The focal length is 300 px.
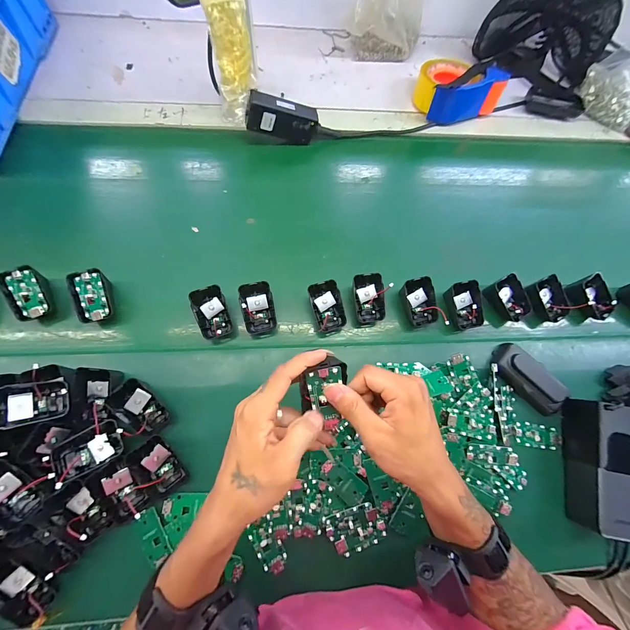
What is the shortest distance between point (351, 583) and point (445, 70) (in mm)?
864

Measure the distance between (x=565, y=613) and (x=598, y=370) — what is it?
32.4 centimetres

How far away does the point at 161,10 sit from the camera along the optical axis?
60.6cm

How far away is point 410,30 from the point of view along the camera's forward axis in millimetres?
592

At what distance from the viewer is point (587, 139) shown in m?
0.613

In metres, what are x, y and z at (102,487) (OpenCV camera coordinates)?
(-0.239, 0.194, 0.336)

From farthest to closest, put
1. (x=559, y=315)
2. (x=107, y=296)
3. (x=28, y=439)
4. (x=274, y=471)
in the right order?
(x=559, y=315) > (x=107, y=296) > (x=28, y=439) > (x=274, y=471)

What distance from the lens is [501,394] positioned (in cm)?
41.3

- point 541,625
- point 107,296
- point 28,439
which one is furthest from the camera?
point 107,296

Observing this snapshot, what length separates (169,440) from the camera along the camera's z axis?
0.369 meters

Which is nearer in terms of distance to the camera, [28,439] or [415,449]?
[415,449]

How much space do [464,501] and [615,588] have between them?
2.306 ft

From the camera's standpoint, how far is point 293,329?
0.440m

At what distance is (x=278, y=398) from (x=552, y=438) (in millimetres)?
417

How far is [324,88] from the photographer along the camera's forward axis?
587 mm

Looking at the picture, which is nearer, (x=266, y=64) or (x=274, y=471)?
(x=274, y=471)

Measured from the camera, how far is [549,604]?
276 mm

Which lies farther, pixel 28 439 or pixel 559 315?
pixel 559 315

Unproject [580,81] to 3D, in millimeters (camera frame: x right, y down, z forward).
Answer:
(557, -491, 628)

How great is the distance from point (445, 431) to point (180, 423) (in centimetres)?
33.8

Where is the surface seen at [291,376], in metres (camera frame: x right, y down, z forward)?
(-0.020, 0.051, 0.250)

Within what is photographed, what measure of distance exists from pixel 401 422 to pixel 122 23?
0.884m

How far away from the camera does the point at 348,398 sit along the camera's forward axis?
26.1cm
